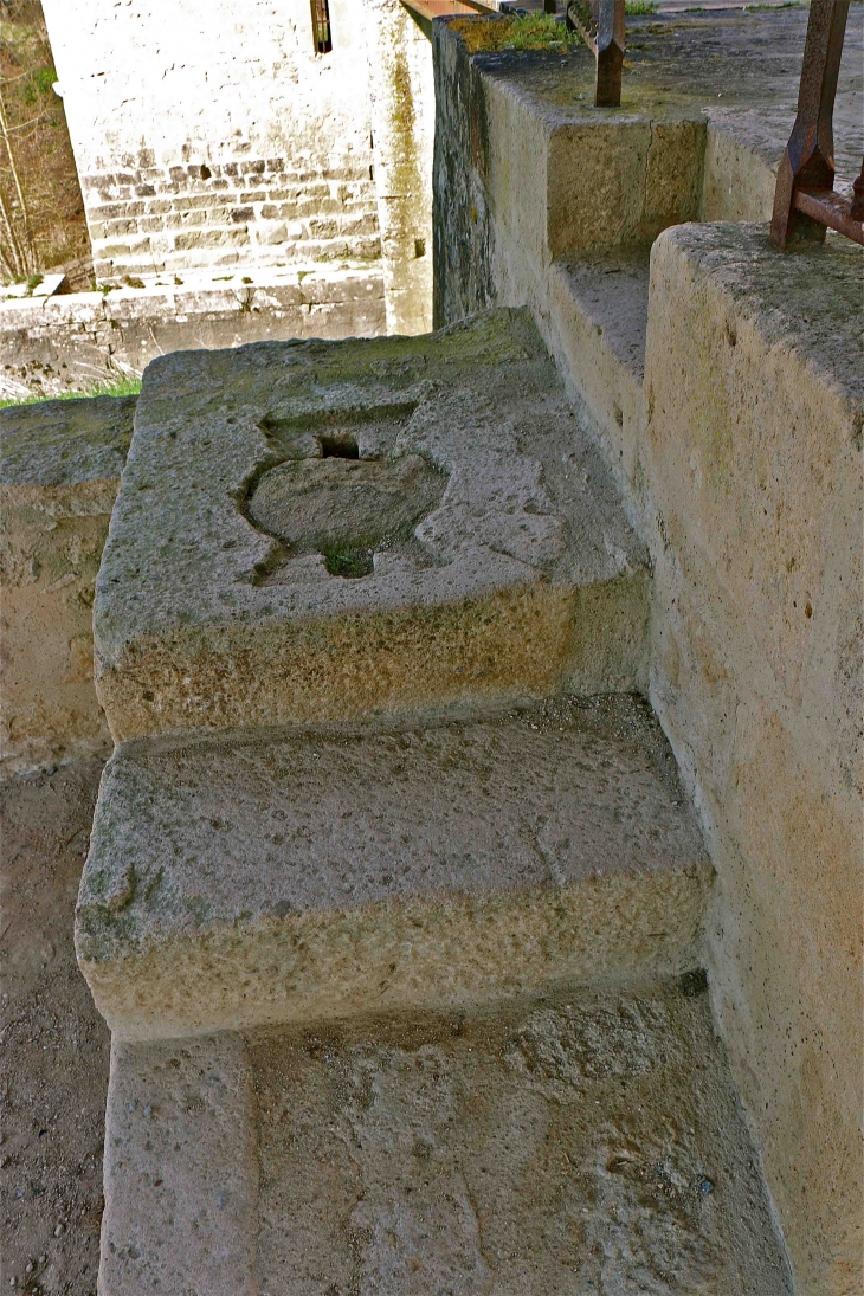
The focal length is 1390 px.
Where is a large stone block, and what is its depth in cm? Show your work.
Pixel: (387, 869)
Opposite edges: (82, 910), (694, 827)
Apparent size = √((694 - 82)² + (910 - 827)²) = 618 px
Physical size ≈ 72.0 cm
Depth = focal length × physical size / apparent size = 1390 × 72.0 / 618 = 161.9 cm
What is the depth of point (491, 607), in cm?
172.1
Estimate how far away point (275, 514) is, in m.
1.919
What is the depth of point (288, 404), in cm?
215.2
